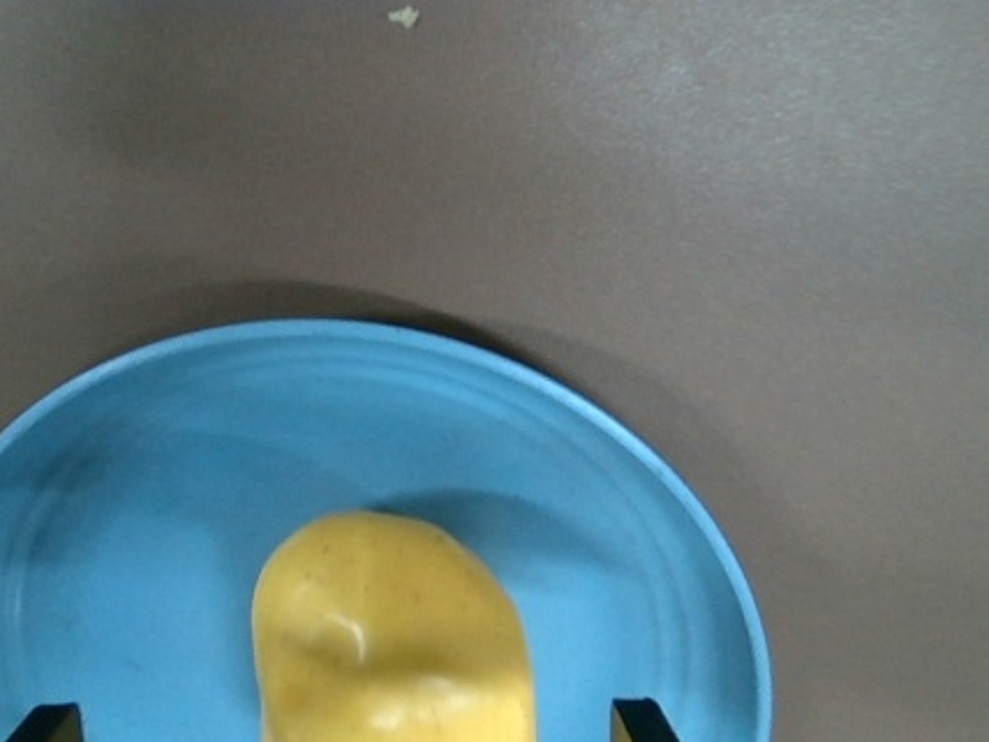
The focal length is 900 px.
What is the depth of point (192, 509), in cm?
21.3
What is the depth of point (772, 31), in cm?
17.2
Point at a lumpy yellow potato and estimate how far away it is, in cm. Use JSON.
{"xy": [389, 639], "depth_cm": 17.4}
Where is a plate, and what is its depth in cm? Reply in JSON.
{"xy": [95, 553], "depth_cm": 21.8}
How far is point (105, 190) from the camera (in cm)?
19.3
